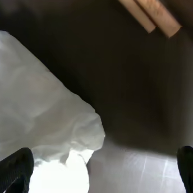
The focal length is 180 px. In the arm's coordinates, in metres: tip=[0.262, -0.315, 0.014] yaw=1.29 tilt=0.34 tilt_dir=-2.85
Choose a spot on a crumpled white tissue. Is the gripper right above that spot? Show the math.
Crumpled white tissue: pixel (9, 104)
Spot straight below the gripper: (109, 141)
Offset right in the picture ≈ -0.043 m
Offset up in the picture ≈ 0.029 m
Picture right, in the arm's axes = (cos(yaw), sin(yaw)) = (cos(1.29), sin(1.29)) = (0.277, 0.961)
Picture up, in the arm's axes = (-sin(yaw), cos(yaw)) = (-0.961, 0.277)
Move = offset right × picture right + offset up × picture up = -0.043 × (0.277, 0.961) + 0.029 × (-0.961, 0.277) = (-0.040, -0.033) m
Goal = tip + move = (0.262, -0.315) + (-0.040, -0.033) = (0.222, -0.348) m
Length of the move = √((-0.040)² + (-0.033)²) = 0.052 m
Lined up (within 0.02 m)? 0.052 ≥ 0.02, so no
